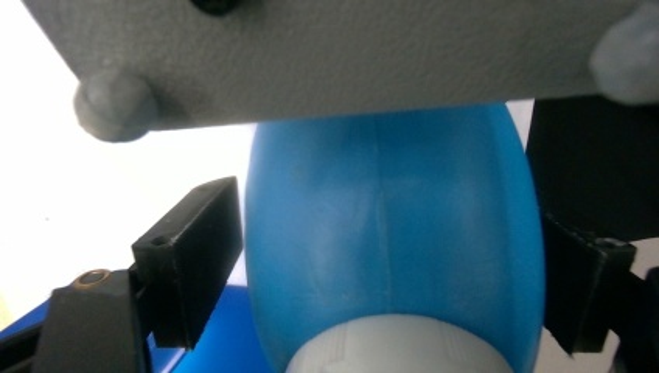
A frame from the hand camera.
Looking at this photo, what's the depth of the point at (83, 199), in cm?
about 30.3cm
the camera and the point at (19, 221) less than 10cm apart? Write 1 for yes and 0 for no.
0
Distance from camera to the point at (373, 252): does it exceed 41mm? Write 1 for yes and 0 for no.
1
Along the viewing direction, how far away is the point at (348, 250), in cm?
about 6.1cm
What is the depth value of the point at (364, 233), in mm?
about 61mm
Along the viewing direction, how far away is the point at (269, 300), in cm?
about 6.7cm
